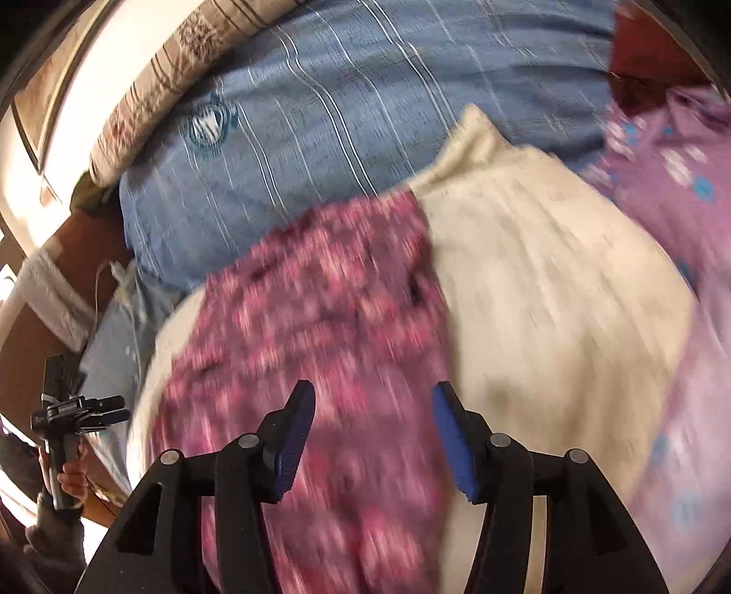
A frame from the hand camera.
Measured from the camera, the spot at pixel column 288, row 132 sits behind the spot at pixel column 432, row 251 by 4.3in.
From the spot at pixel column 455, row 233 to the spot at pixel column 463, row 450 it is 9.4in.
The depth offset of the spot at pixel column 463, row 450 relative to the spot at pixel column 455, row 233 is -7.8in.
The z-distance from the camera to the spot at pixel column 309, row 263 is 13.0in.
